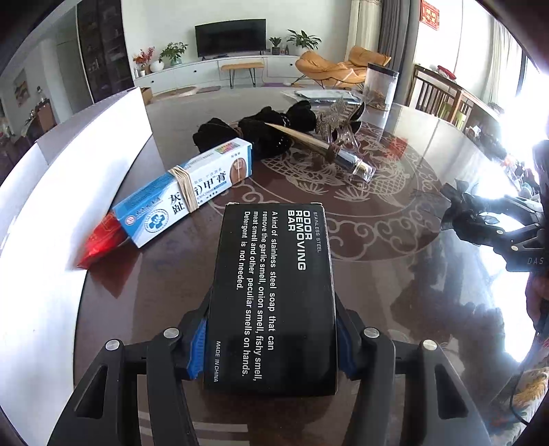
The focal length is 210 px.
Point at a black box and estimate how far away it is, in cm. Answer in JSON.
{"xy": [271, 319], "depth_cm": 8.8}
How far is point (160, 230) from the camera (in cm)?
17.9
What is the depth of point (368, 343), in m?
0.069
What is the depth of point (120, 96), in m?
0.213
